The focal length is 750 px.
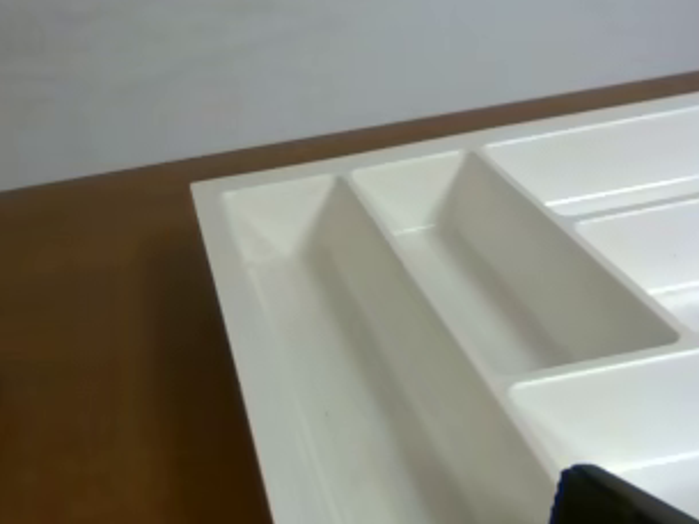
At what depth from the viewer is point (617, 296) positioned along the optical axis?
0.347 metres

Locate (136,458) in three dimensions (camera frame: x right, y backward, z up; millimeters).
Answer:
(-95, -322, -88)

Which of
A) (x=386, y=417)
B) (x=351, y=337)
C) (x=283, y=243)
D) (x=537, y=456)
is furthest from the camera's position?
(x=283, y=243)

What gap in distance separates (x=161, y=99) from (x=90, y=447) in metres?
0.322

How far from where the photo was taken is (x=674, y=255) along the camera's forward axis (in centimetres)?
42.0

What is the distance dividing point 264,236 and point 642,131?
24.6 centimetres

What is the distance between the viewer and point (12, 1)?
49.9 cm

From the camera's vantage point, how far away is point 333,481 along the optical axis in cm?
31.5

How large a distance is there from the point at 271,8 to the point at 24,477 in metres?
0.392

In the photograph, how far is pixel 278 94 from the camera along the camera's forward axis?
596 millimetres

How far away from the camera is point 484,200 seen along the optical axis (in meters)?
0.452

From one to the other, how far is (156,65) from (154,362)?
0.274 m

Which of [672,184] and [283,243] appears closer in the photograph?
[283,243]

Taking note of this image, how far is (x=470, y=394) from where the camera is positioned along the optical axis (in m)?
0.307

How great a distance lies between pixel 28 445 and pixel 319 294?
0.179m

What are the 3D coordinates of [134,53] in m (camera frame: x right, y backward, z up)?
(-0.164, -0.544, 0.159)

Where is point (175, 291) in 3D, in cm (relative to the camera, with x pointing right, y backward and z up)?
(-10.4, -43.2, -1.8)

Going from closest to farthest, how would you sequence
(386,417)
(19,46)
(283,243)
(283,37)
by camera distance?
(386,417) → (283,243) → (19,46) → (283,37)

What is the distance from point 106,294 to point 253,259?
0.091 m

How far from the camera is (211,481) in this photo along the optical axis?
31.1 centimetres

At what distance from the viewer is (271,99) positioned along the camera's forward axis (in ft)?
1.955

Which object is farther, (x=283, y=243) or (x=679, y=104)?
(x=679, y=104)
